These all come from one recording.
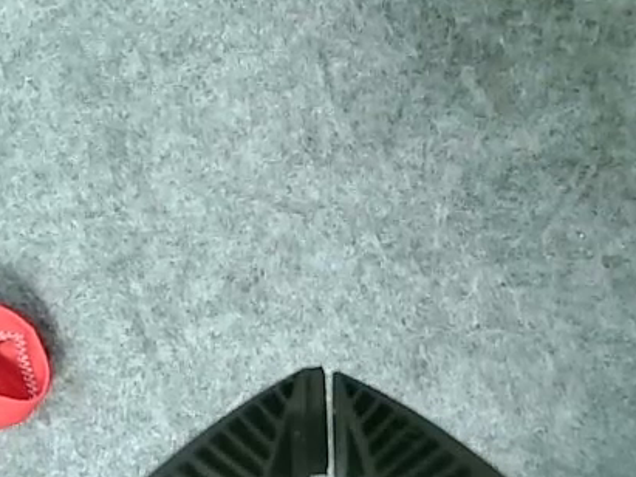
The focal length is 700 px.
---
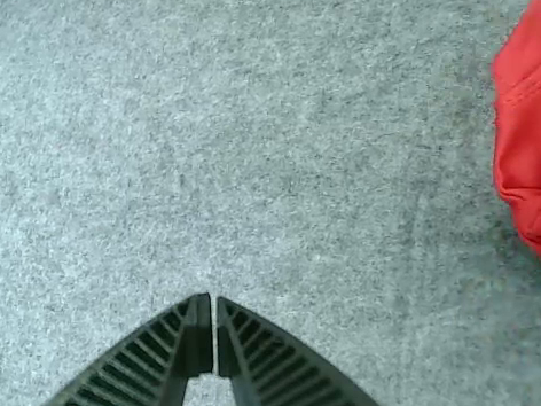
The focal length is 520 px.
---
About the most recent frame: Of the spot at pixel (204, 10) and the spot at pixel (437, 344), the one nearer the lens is the spot at pixel (437, 344).
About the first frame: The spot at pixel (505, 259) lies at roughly 225 millimetres from the camera.
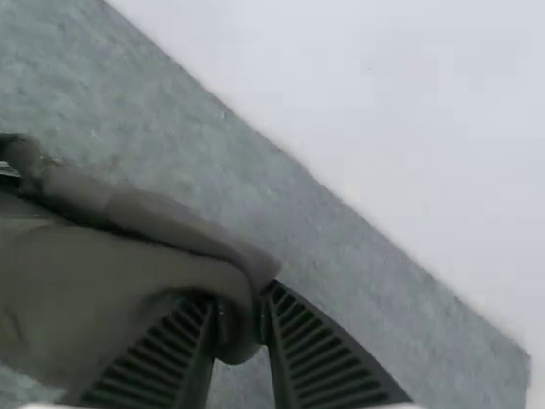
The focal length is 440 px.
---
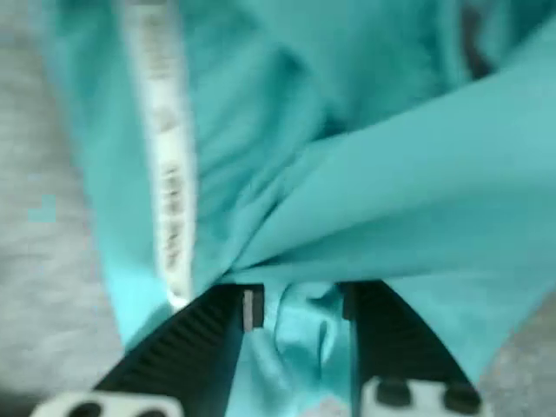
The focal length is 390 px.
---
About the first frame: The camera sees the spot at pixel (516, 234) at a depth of 224 millimetres.
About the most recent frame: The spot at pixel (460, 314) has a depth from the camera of 128 millimetres.
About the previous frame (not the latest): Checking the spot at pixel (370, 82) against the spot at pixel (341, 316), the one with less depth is the spot at pixel (370, 82).
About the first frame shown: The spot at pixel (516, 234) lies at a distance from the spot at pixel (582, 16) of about 69 millimetres.
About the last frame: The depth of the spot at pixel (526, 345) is 143 millimetres.
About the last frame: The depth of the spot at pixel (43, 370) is 135 millimetres.
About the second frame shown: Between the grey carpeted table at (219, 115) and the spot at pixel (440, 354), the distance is 178 millimetres.
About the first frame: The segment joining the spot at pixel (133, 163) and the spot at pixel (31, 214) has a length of 41 millimetres.
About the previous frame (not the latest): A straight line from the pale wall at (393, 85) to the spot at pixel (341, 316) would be 208 millimetres long.
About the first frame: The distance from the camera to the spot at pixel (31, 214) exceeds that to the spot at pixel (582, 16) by 35 millimetres.
